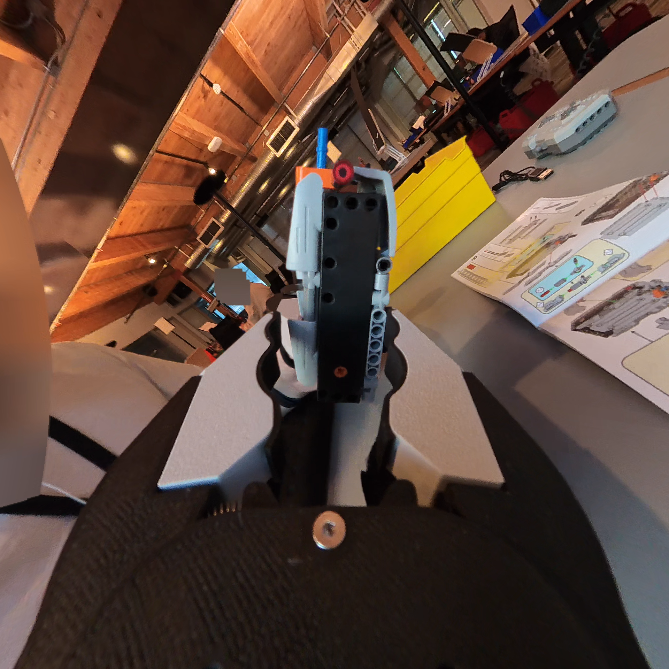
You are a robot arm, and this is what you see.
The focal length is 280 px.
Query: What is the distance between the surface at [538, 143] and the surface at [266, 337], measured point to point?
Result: It comes to 47 centimetres.
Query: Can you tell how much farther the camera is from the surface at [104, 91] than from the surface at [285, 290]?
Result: 214 centimetres, approximately.
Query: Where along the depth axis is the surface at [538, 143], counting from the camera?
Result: 37 centimetres.
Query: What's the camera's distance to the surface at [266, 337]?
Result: The surface at [266, 337] sits about 11 centimetres away.
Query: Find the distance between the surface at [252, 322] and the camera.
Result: 295 centimetres, roughly.
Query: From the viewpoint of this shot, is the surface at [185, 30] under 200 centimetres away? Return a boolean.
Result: false
